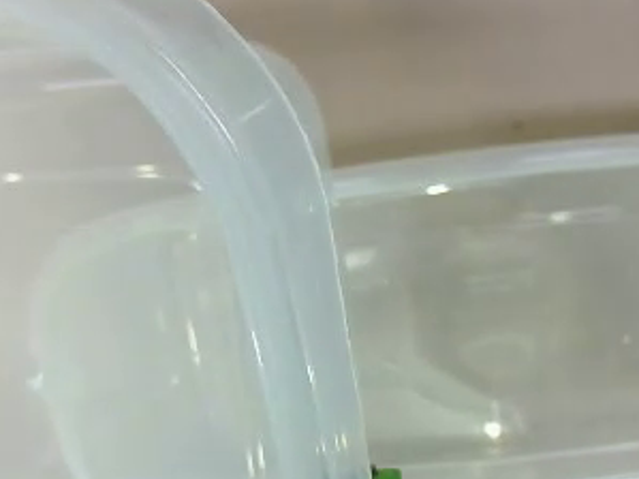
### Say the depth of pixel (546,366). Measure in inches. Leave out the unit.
13.3

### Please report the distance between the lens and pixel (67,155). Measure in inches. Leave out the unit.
12.5

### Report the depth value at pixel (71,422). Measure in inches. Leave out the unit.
14.0

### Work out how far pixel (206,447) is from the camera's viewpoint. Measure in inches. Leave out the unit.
13.6

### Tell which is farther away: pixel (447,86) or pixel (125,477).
pixel (125,477)

